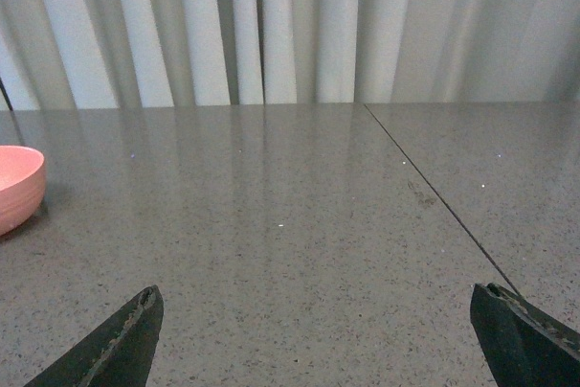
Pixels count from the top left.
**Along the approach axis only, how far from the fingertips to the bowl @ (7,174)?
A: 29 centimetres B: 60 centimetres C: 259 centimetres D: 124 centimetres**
A

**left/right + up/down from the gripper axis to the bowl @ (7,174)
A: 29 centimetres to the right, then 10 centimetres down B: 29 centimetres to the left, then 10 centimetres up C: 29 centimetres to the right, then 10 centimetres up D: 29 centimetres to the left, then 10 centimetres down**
D

